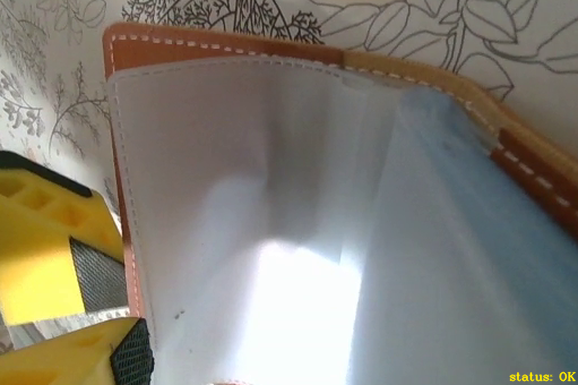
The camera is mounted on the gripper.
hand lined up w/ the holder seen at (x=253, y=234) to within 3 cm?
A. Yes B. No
A.

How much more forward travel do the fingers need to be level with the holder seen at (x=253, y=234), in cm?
1.9 cm.

